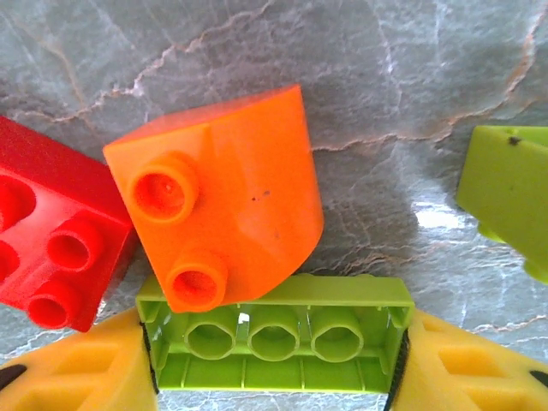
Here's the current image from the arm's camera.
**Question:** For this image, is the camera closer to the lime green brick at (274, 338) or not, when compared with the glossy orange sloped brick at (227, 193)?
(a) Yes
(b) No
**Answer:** (b)

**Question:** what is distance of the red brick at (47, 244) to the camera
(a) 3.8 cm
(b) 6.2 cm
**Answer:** (b)

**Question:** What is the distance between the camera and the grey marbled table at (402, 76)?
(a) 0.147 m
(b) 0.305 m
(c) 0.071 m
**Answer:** (c)

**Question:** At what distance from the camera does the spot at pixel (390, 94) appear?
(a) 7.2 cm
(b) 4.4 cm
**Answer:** (a)

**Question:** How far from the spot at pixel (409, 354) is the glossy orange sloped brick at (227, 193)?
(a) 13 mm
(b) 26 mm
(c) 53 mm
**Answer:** (c)

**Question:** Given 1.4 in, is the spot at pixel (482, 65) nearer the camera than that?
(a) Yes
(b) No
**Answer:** (b)

